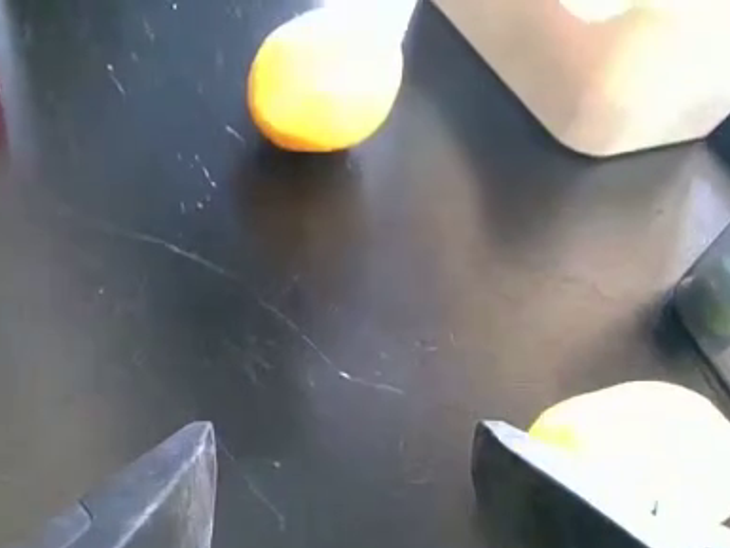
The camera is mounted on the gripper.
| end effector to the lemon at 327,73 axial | 17.2 cm. |
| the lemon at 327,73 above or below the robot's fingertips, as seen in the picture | Above. |
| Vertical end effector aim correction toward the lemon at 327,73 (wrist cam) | Up. |
